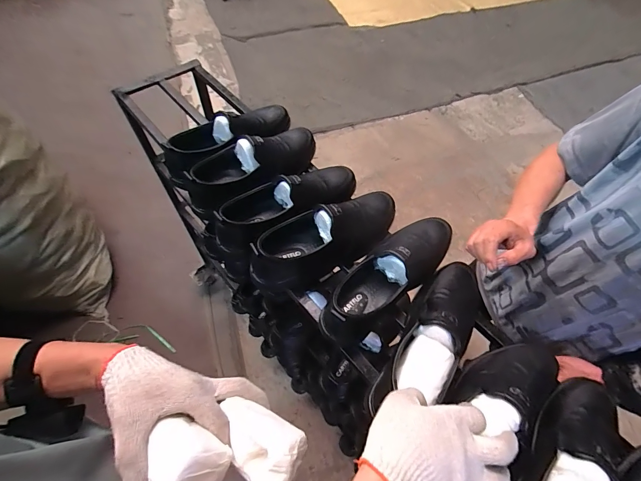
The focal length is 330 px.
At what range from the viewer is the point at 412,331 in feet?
1.581

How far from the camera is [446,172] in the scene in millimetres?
2177

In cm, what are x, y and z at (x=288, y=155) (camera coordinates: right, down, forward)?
(-6.7, -17.9, 70.9)

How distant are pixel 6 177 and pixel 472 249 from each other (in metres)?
1.516

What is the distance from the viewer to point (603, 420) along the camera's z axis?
1.479 ft

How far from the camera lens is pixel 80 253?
1.495 meters

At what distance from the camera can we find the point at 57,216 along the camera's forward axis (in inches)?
53.25

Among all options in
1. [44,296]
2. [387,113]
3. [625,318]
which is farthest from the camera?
[387,113]

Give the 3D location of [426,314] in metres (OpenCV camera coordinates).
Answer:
(0.151, 0.106, 0.478)

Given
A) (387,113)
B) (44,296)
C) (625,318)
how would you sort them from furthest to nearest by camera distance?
(387,113), (44,296), (625,318)

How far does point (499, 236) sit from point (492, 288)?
40.8cm

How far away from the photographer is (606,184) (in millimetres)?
602

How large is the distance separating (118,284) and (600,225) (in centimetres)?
179.8

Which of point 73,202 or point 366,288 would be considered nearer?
point 366,288

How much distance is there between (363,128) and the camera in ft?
7.707

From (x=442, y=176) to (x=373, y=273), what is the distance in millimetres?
1801

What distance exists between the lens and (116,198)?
6.866 feet

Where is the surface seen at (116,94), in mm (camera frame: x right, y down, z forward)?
(-499, -358, 818)

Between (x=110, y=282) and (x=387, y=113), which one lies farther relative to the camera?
(x=387, y=113)

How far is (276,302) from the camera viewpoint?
29.34 inches

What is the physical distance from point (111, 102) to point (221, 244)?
81.37 inches

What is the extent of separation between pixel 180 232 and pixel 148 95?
1.328 meters
